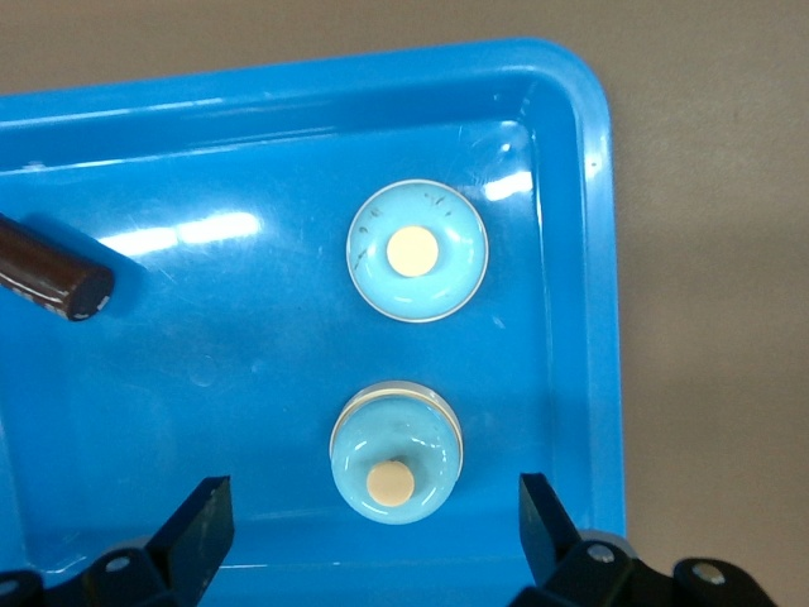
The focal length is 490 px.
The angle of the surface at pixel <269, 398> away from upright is 89°.
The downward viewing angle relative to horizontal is 83°.
